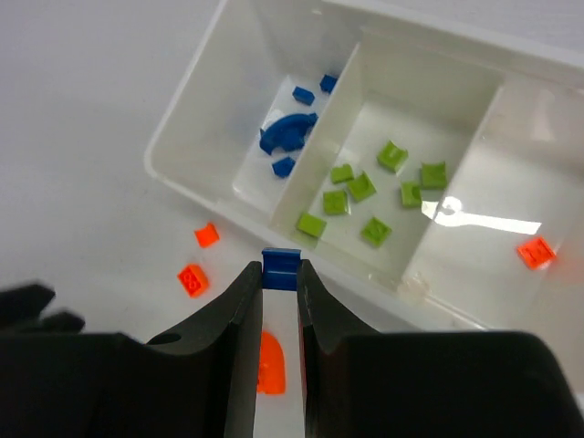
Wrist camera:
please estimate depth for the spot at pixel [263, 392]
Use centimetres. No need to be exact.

Close to 28 cm.

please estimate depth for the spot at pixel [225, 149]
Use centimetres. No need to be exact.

Close to 29 cm.

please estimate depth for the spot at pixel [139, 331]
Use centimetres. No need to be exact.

Close to 32 cm.

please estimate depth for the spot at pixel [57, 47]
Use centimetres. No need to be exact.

Close to 41 cm.

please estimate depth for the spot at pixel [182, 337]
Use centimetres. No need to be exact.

Close to 7 cm.

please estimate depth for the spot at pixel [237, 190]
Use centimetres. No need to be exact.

Close to 31 cm.

